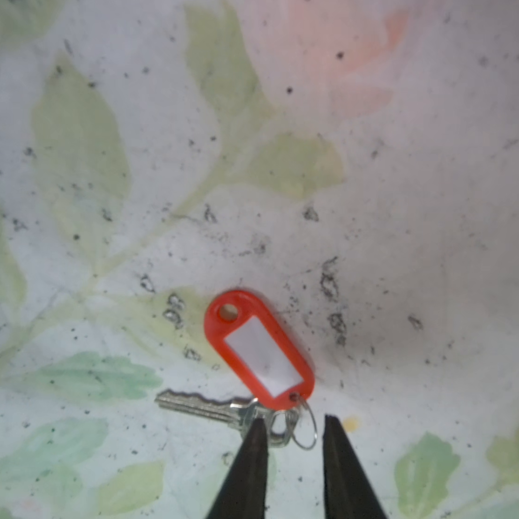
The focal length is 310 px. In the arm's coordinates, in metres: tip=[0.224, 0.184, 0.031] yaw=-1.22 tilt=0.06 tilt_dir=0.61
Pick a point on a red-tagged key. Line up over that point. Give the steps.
Red-tagged key: at (246, 335)
Going straight down, the gripper lands at: (291, 380)
Error right in the picture ≈ -0.016 m
Error up in the picture ≈ 0.018 m
Picture right, in the arm's axes = (cos(yaw), sin(yaw)) = (cos(-1.22), sin(-1.22)) = (0.344, -0.939)
Picture up, in the arm's axes = (-sin(yaw), cos(yaw)) = (0.939, 0.344)
Move = error right × picture right + error up × picture up = -0.016 × (0.344, -0.939) + 0.018 × (0.939, 0.344) = (0.011, 0.021) m
Goal = tip + move = (0.224, 0.184) + (0.011, 0.021) = (0.235, 0.205) m
Distance to move = √(0.011² + 0.021²) = 0.024 m
Lined up to begin with (within 0.02 m)? 0.024 ≥ 0.02, so no
